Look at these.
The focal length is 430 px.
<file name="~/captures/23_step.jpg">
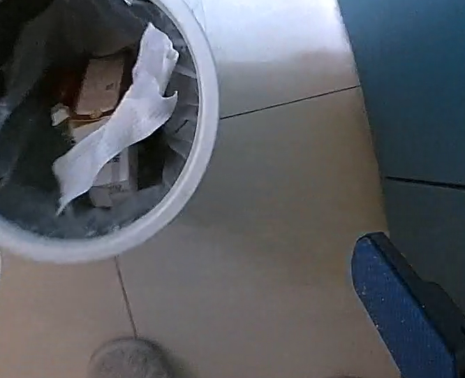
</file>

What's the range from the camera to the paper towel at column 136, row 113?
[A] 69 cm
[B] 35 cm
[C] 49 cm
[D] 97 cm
[B]
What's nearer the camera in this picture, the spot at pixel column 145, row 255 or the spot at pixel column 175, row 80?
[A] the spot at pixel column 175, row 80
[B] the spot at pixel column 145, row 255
[A]
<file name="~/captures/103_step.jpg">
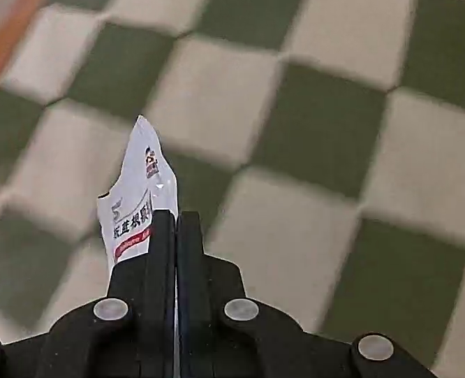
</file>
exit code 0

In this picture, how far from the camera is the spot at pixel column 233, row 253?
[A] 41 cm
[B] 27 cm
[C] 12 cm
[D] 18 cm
[B]
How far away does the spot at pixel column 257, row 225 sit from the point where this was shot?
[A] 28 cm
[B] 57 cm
[A]
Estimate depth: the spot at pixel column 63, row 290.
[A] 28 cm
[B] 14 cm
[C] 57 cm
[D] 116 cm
[A]
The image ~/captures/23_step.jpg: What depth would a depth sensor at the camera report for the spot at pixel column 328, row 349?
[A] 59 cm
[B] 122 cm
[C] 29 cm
[A]
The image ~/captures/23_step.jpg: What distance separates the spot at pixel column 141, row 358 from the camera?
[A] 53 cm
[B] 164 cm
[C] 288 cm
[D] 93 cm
[A]
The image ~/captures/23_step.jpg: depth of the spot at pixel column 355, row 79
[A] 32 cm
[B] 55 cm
[B]
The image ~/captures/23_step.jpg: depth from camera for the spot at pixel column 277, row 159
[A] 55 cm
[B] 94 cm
[A]
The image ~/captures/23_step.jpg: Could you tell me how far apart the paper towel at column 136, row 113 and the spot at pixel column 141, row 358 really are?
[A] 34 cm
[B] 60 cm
[A]
